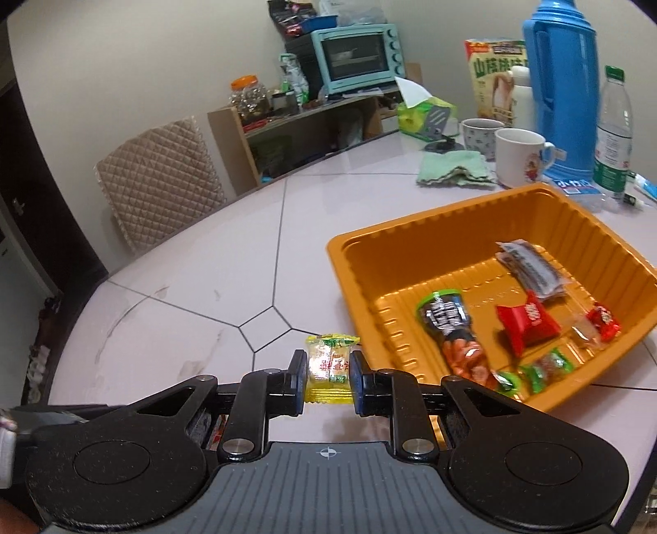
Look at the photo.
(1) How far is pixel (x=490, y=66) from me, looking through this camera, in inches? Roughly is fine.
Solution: 19
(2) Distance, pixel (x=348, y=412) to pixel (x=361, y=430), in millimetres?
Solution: 19
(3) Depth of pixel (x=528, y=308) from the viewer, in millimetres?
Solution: 209
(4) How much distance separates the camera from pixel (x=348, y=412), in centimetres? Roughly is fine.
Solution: 22
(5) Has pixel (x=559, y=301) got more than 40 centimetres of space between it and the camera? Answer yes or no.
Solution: no
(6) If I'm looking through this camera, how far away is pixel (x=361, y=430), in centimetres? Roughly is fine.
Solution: 21
